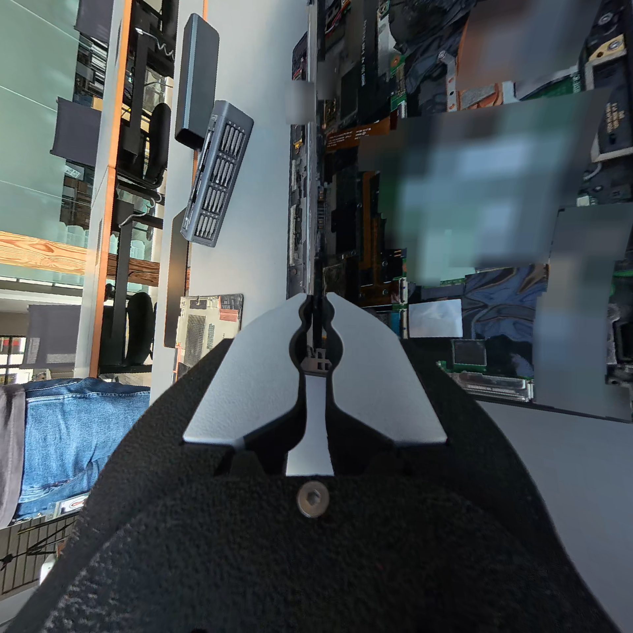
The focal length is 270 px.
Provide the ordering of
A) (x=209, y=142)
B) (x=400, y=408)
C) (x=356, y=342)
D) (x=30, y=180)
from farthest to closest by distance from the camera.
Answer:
1. (x=30, y=180)
2. (x=209, y=142)
3. (x=356, y=342)
4. (x=400, y=408)

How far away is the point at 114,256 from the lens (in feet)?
6.90

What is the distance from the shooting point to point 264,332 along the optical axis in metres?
0.10

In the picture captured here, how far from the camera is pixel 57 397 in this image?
2.083 feet

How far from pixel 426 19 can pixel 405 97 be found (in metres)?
0.04

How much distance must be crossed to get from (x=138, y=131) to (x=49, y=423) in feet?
5.60

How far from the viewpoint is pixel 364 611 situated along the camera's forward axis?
0.04m

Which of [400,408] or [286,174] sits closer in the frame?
[400,408]

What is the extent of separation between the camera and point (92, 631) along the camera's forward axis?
1.41 inches

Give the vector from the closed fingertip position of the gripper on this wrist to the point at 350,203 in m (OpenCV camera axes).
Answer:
(0.027, -0.075, 0.056)

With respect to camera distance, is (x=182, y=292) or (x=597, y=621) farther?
(x=182, y=292)

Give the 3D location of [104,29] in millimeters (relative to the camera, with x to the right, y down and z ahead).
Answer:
(-1717, -2321, 2145)

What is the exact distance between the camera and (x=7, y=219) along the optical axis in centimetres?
269.4

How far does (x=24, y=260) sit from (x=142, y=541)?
8.545 ft

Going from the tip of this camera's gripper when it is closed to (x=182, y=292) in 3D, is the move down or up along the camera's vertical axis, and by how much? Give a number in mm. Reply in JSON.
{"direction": "up", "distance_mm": 32}

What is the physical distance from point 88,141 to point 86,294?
3.993ft

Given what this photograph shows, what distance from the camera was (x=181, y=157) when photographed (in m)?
0.52

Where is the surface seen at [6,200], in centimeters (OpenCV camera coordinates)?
(-313.5, -117.4, 268.2)

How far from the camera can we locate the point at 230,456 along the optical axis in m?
0.06

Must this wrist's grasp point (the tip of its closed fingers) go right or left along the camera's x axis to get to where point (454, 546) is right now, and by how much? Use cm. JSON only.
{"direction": "right", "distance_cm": 2.3}

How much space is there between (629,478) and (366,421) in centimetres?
12.0

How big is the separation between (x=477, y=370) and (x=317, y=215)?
0.11m

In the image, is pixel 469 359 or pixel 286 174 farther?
pixel 286 174

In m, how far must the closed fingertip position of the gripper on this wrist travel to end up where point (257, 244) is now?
0.19

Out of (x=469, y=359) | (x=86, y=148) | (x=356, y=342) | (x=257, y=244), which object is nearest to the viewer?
(x=356, y=342)

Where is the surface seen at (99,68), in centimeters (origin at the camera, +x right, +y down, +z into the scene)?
(-262.5, -300.5, 321.6)

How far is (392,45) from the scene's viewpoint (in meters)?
0.18
